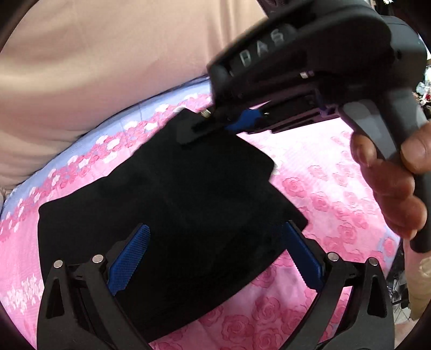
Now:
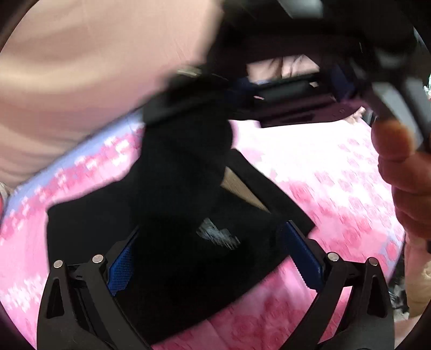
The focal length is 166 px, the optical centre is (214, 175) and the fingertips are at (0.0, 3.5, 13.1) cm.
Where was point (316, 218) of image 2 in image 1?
[309, 213]
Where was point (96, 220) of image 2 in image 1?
[85, 217]
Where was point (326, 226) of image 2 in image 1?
[320, 222]
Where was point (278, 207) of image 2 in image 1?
[274, 204]
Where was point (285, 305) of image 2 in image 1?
[277, 304]
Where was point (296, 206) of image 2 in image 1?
[289, 202]
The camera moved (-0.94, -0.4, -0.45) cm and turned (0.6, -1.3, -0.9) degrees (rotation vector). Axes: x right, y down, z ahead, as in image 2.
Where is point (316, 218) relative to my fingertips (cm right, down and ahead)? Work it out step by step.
Same point in image 1: (309, 213)
Lens distortion: too large to triangulate
Depth ≈ 17.6 cm
Right of the camera ≈ 12.9 cm
Down from the camera ≈ 5.4 cm
Offset = (right, down, depth) − fingertips = (12.9, 5.4, 17.6) − (0.0, 3.5, 13.1) = (12.9, 1.9, 4.5) cm
Between the fingers? no
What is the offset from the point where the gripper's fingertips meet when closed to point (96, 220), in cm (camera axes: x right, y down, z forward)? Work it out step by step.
Same point in image 1: (85, 217)
Lens distortion: too large to triangulate
Depth ≈ 18.6 cm
Right of the camera ≈ -17.0 cm
Down from the camera ≈ 6.5 cm
Offset = (right, down, depth) − fingertips = (-17.0, 6.5, 18.6) − (0.0, 3.5, 13.1) = (-17.0, 3.0, 5.5) cm
Between the fingers? no
